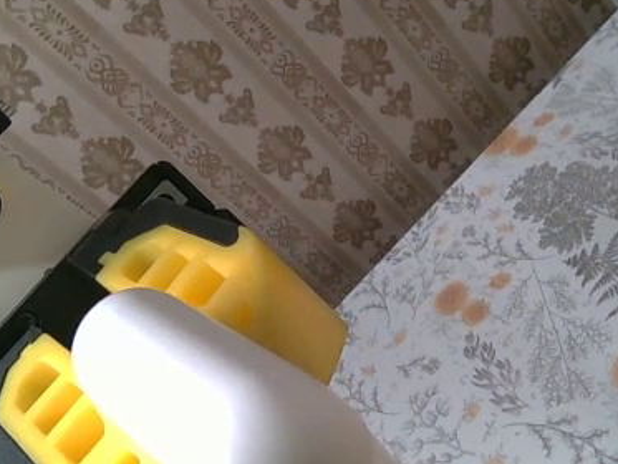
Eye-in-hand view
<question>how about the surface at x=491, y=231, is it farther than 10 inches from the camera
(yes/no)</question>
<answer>yes</answer>
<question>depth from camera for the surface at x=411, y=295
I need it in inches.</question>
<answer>around 27.3 inches</answer>
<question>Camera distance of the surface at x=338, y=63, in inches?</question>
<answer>around 29.9 inches</answer>
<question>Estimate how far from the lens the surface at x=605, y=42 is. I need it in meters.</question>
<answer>around 0.736 meters</answer>
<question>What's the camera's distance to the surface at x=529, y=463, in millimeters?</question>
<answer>around 469 millimeters</answer>
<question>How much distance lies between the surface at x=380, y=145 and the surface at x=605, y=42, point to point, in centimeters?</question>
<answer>around 28.3 centimeters</answer>
